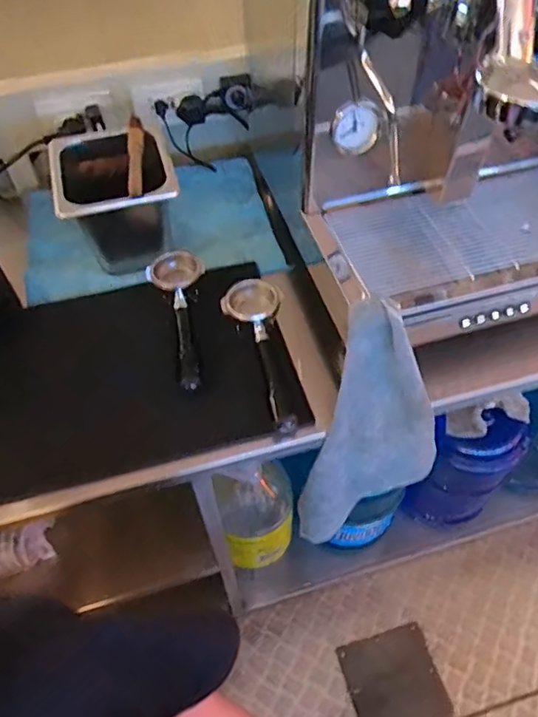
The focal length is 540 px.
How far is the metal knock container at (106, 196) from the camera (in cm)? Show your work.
Edge pixels: (132, 117), (131, 273)
True size: about 22.9 cm
Size in pixels = sqrt((132 - 131)^2 + (273 - 117)^2) = 156 px
Distance = focal length * true size / size in pixels = 540 * 22.9 / 156 = 79.3 cm
